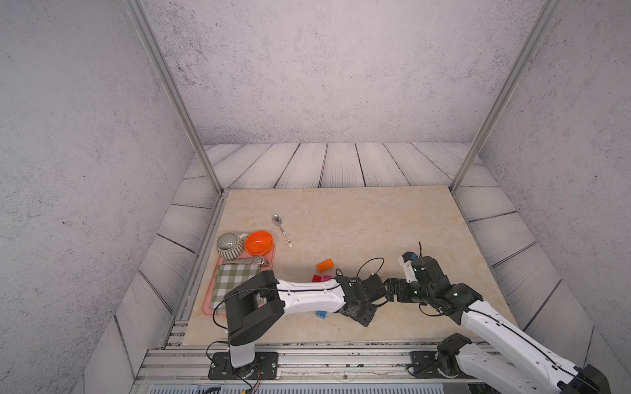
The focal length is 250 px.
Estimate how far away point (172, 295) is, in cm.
90.0
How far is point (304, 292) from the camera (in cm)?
51.2
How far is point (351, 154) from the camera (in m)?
1.125
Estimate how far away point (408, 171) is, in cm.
120.5
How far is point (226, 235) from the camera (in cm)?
99.0
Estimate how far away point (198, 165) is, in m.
1.115
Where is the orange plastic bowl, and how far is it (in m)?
(258, 243), 0.999 m
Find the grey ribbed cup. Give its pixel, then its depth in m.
(230, 245), 1.015 m
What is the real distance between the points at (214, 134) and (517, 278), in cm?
128.3
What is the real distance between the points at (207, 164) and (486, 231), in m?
1.254
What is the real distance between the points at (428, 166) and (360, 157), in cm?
33.4
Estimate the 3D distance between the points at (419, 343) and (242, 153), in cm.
101.7
